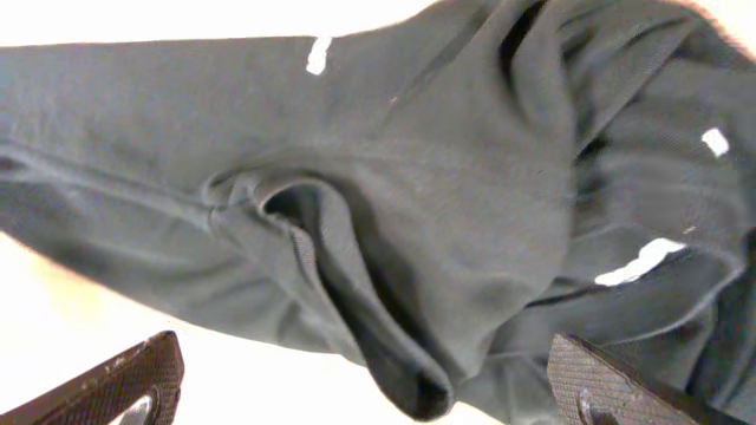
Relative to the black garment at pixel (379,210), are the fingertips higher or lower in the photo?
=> The fingertips are lower in the photo.
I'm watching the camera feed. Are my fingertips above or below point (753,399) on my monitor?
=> In the shot, the fingertips are above point (753,399).
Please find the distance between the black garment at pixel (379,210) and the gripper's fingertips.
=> That's about 4.5 in.
